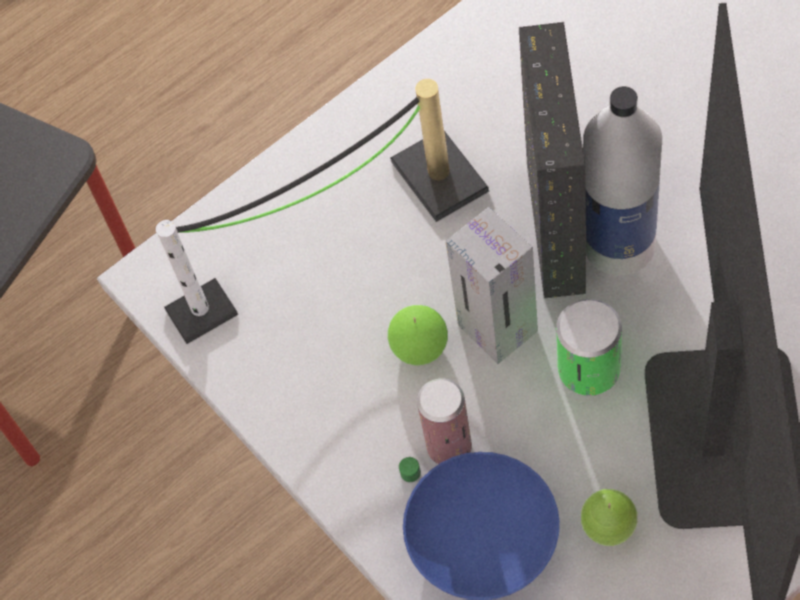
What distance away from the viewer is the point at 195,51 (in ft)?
11.11

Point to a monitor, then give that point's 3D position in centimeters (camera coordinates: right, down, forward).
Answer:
[731,370], at (33.9, 7.2, 171.1)

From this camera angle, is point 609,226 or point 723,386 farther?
point 609,226

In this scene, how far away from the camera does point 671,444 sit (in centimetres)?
191.7

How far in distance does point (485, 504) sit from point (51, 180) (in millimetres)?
1119

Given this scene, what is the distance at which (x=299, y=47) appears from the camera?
132.41 inches

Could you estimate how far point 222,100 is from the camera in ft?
10.89

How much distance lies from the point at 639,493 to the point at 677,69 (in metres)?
0.59

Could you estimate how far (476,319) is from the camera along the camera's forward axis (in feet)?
6.40

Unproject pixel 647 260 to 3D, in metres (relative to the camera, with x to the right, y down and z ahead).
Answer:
(0.301, -0.048, 2.035)

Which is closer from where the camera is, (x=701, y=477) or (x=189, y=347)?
(x=701, y=477)

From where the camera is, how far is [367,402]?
1992 millimetres

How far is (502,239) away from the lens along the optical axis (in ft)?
6.06

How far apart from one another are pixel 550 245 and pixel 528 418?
0.21m

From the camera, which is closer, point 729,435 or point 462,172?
point 729,435

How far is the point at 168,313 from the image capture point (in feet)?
6.77

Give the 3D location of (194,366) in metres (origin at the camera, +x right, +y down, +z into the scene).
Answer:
(-0.251, 0.081, 2.039)

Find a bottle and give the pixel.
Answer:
[622,184]

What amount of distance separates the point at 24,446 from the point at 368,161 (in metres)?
1.17
